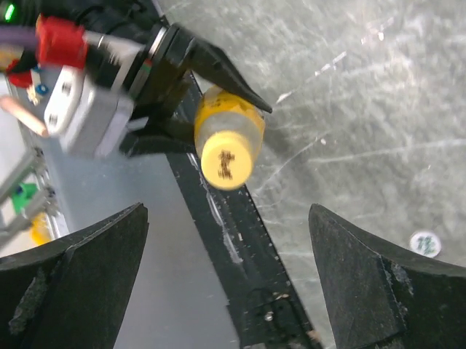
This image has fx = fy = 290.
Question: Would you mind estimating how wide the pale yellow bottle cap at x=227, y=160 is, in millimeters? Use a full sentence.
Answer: The span of the pale yellow bottle cap at x=227, y=160 from edge to edge is 28 millimeters.

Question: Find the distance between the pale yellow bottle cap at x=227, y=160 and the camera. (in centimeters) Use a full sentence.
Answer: The estimated depth of the pale yellow bottle cap at x=227, y=160 from the camera is 15.6 centimeters.

